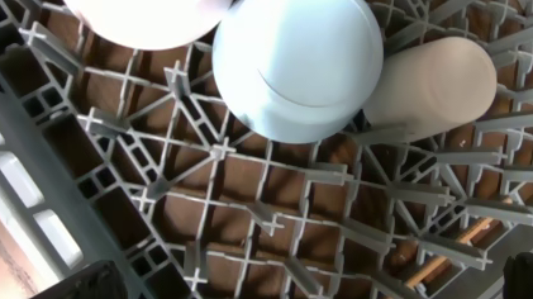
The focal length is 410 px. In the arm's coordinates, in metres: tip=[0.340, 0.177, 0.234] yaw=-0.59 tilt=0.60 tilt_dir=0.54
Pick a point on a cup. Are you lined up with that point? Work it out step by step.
Cup: pixel (298, 50)
Spot straight below the gripper: (221, 202)
Gap right in the image: about 0.037 m
Gap up in the image: about 0.098 m
Image right, in the arm's axes = (cos(yaw), sin(yaw)) = (cos(-0.59), sin(-0.59)) = (0.831, -0.556)
Image up, in the arm's axes = (-sin(yaw), cos(yaw)) = (0.556, 0.831)
Move = gap right * image right + gap up * image up = 0.037 * (0.831, -0.556) + 0.098 * (0.556, 0.831) = (0.085, 0.061) m
New position = tip + move = (0.340, 0.177) + (0.085, 0.061) = (0.425, 0.238) m
Distance to move = sqrt(0.085^2 + 0.061^2) = 0.105 m
Lined up (within 0.02 m)? 0.105 >= 0.02, so no
